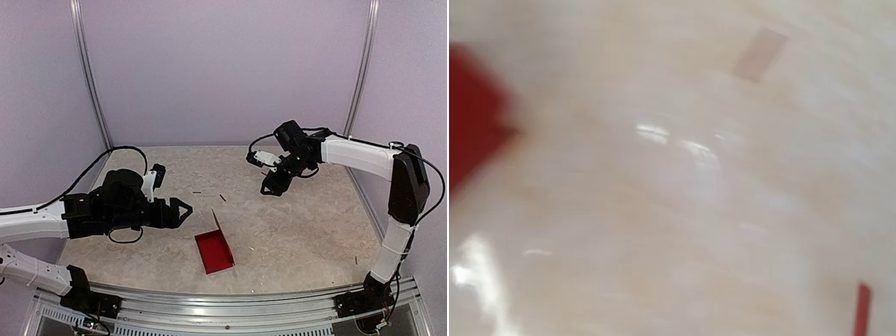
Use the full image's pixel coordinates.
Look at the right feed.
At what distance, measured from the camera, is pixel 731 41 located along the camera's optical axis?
26.7cm

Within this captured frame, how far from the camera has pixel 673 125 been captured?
259 millimetres

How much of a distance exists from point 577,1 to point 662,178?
0.429ft

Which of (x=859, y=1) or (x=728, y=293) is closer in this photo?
(x=728, y=293)

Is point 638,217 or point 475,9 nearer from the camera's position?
point 638,217

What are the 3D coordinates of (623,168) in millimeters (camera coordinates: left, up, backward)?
(29, 0, -257)

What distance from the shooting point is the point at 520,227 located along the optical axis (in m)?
0.254

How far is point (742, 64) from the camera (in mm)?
264

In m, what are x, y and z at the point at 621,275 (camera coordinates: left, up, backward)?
(0.030, -0.062, -0.247)

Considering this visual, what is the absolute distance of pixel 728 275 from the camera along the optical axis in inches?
9.59

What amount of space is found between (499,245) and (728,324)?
144mm

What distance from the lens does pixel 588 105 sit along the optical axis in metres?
0.264

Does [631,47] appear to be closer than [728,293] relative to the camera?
No

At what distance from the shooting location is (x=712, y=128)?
258 mm

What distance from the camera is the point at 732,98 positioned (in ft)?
0.855

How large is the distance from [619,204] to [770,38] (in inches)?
5.48

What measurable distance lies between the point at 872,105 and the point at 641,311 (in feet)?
0.612

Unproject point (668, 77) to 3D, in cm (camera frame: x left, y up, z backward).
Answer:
(0.2, 5.6, -26.5)

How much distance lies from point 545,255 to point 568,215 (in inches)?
1.07

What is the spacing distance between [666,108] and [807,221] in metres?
0.106

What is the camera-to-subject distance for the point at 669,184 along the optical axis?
25.4 centimetres
